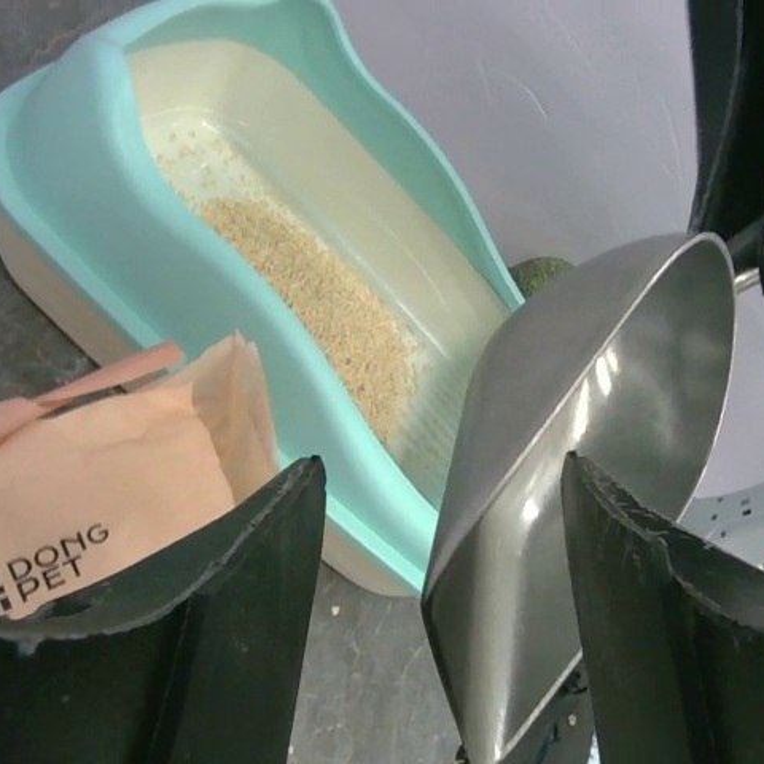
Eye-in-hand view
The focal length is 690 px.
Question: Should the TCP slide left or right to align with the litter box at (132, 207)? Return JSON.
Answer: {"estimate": "left"}

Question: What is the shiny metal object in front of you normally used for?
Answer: It is a scoop, used for picking up and pouring loose material such as grains or pellets.

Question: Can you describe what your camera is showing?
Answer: Between your dark gripper fingers and a teal and beige litter box partly filled with tan granules, there is a large metal scoop, with a peach-coloured bag reading "DONG PET" at the left and a grey floor below.

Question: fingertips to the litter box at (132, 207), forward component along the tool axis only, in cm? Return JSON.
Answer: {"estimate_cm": 22.8}

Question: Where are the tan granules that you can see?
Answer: Inside the teal-rimmed tub

